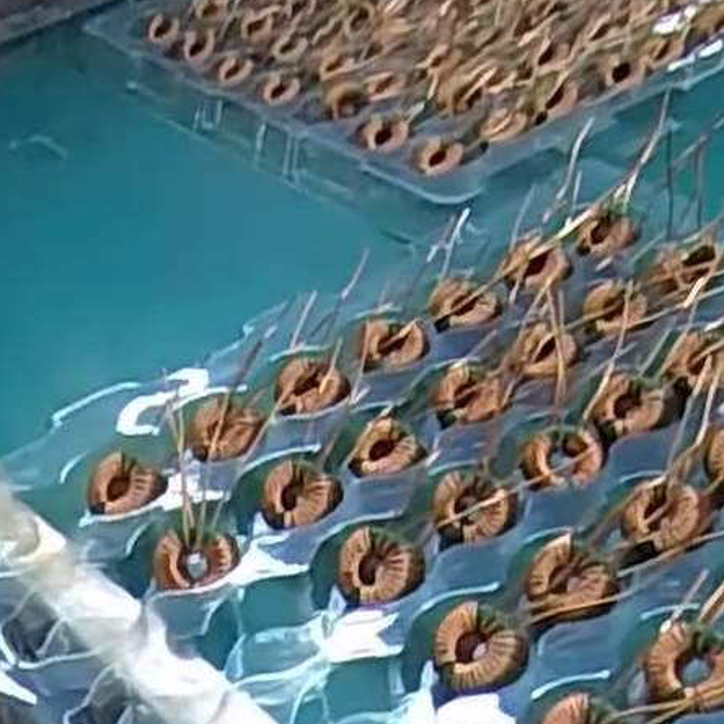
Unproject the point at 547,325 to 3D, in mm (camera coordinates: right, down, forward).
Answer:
(58, -11, 386)

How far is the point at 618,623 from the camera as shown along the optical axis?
283 millimetres

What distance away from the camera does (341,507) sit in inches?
12.81

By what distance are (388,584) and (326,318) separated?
4.26 inches

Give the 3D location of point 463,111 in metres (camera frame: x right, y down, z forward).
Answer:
(0.043, -0.106, 0.526)

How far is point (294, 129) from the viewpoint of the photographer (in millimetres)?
537

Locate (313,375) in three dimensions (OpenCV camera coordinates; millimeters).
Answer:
(-14, 4, 363)

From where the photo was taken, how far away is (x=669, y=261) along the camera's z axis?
0.404m

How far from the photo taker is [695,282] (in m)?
0.392

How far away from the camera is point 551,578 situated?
0.295 metres

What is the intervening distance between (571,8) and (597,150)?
14.6 centimetres

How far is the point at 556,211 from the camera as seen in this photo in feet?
1.425

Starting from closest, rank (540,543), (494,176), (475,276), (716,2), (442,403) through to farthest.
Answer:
(540,543), (442,403), (475,276), (494,176), (716,2)

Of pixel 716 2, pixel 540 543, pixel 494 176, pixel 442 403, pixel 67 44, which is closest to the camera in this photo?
pixel 540 543

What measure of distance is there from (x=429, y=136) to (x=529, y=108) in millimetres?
42

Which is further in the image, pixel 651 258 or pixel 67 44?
pixel 67 44

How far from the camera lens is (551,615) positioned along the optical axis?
0.288 metres

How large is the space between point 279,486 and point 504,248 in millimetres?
133

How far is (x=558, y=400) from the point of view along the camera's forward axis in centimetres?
35.5

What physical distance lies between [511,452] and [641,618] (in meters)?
0.069

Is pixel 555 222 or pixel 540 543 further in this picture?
pixel 555 222

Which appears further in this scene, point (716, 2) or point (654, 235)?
point (716, 2)

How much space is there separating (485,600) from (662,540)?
49mm
